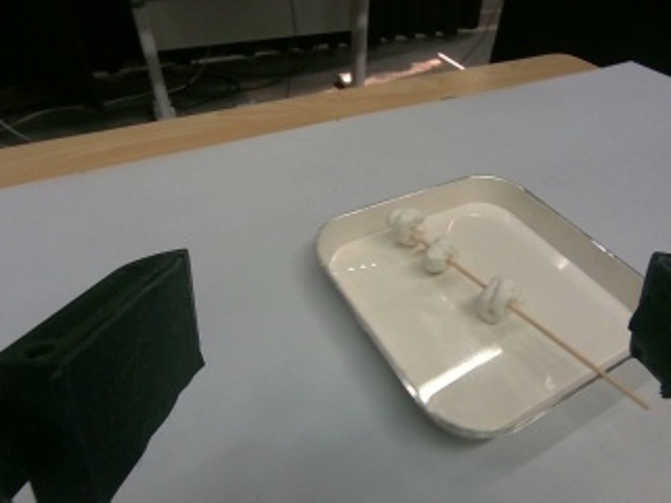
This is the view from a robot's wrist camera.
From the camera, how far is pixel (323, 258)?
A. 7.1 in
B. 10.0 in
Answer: B. 10.0 in
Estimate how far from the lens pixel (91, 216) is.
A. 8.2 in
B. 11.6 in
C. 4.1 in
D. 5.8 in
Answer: B. 11.6 in
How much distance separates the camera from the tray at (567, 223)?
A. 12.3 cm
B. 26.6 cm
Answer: B. 26.6 cm
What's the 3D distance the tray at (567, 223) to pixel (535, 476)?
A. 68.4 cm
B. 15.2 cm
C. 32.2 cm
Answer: B. 15.2 cm
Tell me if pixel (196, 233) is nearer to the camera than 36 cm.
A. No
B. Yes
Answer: B. Yes
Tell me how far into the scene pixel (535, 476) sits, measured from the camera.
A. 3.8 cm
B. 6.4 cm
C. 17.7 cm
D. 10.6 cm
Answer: C. 17.7 cm
